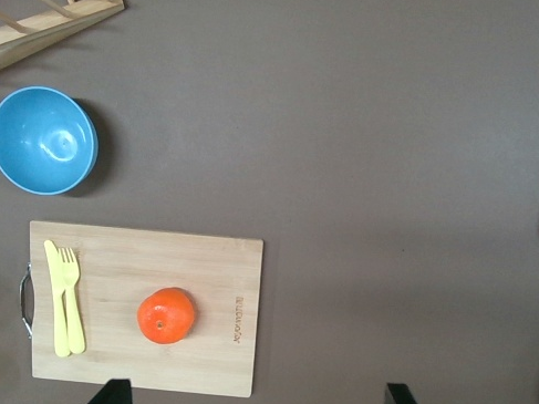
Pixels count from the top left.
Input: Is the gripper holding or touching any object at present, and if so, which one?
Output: The gripper does not appear to be holding anything.
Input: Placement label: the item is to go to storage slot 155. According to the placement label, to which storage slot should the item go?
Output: Storage slot 155
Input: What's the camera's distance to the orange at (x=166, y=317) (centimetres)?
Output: 56.0
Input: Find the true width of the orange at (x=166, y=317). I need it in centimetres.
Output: 7.7
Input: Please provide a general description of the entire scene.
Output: A light wooden cutting board with a metal handle lies on a plain grey-brown surface, bearing a yellow knife, a yellow fork and a round orange fruit. A blue bowl sits above the board near the left edge, and part of a wooden rack is visible in the upper left corner. Two dark gripper tips appear at the bottom edge, and the right side of the surface is empty.
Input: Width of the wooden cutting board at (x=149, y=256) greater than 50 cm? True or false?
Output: false
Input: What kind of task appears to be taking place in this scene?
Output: Tabletop manipulation of kitchen items
